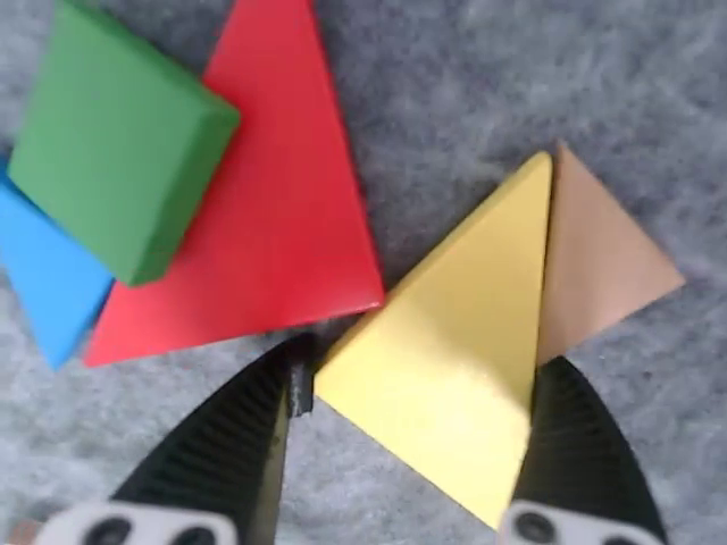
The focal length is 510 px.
(1) between the yellow triangle at (x=450, y=341) and the spot at pixel (x=703, y=488) which is further from camera
Solution: The spot at pixel (x=703, y=488) is further away.
(2) depth of the spot at pixel (x=676, y=145)
Solution: The depth is 0.092 meters.
(3) For this image, determine the depth of the spot at pixel (x=548, y=227).
Solution: It's 0.094 meters away.
(4) Please tell me the depth of the spot at pixel (x=682, y=18) as seen from the camera.
Solution: It's roughly 0.083 meters from the lens.
(5) I'd like to know the distance between the yellow triangle at (x=450, y=341) and the spot at pixel (x=548, y=227).
Solution: About 0.028 meters.
